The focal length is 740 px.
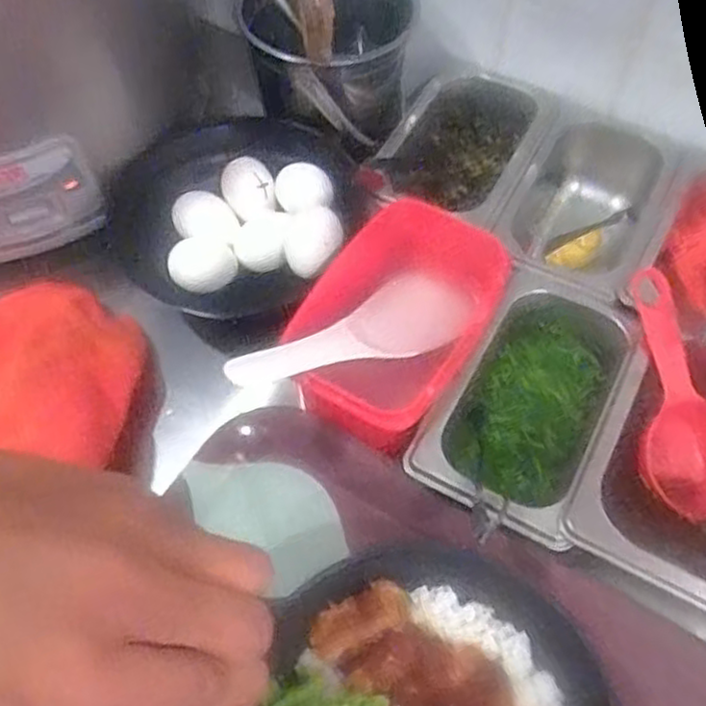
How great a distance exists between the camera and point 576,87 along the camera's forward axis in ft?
1.964

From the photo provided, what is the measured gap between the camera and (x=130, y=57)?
0.570 metres

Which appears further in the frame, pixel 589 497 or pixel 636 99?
pixel 636 99

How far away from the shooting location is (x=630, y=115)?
59.2 centimetres

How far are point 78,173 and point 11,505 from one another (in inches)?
14.53

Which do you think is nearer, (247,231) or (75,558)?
(75,558)

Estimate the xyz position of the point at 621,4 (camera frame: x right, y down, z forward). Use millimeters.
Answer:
(202, -261, 554)

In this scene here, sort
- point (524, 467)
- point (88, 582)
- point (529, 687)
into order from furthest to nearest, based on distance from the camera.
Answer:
point (524, 467) → point (529, 687) → point (88, 582)

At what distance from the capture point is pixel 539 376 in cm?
50.3

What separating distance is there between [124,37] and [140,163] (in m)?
0.091

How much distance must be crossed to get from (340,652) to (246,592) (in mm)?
175

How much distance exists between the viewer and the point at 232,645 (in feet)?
0.714

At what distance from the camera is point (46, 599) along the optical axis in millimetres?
188

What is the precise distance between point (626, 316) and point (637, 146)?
172mm

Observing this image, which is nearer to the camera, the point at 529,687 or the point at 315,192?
the point at 529,687

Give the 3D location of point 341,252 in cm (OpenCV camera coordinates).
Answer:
(-0.7, -6.8, 50.1)

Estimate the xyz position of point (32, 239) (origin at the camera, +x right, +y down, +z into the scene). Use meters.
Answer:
(-0.235, -0.083, 0.540)

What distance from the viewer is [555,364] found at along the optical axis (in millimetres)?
509

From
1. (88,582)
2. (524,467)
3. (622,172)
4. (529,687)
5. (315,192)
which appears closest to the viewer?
(88,582)

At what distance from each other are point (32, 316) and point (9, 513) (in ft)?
1.176

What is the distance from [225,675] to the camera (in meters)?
0.220

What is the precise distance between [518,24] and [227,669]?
53.3 cm

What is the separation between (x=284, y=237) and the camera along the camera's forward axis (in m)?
0.537
